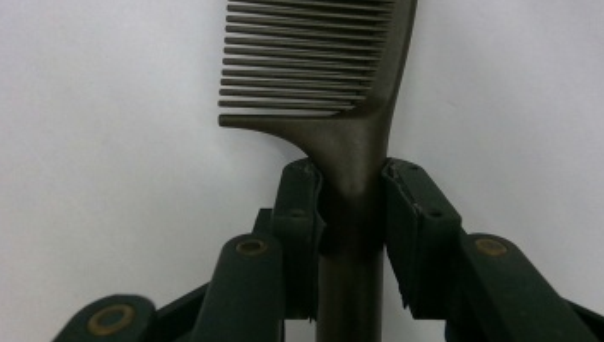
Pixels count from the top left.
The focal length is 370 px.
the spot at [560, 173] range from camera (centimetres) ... 11.5
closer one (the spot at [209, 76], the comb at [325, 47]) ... comb at [325, 47]
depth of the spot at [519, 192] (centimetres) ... 11.5
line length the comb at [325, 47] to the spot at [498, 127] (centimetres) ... 6.4
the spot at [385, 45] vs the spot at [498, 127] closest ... spot at [385, 45]
